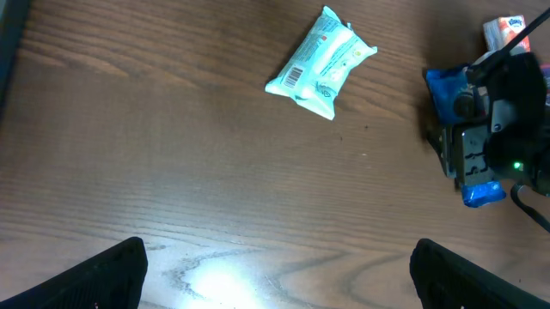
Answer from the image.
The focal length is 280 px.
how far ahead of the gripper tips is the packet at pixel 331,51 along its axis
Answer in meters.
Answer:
0.266 m
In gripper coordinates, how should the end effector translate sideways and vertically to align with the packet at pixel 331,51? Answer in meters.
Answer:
0.061 m right; 0.039 m up
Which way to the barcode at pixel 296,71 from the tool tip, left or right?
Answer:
right
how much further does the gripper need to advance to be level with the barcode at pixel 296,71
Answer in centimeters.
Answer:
25.0 cm
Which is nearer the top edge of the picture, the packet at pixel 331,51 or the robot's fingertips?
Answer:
the packet at pixel 331,51
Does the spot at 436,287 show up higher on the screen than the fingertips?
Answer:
no
